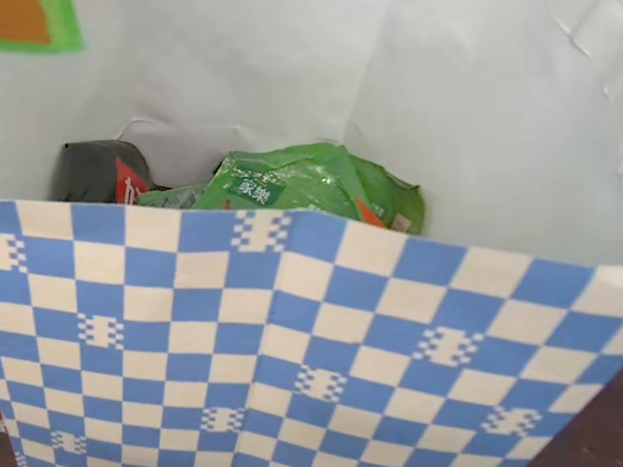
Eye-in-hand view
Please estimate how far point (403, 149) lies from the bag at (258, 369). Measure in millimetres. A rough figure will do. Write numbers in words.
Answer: Two hundred sixty-three millimetres
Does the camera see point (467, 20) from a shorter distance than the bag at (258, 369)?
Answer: No
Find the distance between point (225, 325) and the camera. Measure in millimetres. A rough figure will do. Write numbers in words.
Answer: One hundred fifty-eight millimetres
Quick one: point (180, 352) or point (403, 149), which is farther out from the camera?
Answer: Point (403, 149)
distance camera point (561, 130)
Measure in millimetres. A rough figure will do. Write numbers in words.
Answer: Two hundred ninety-two millimetres
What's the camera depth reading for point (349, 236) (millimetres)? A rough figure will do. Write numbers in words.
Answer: One hundred forty-one millimetres
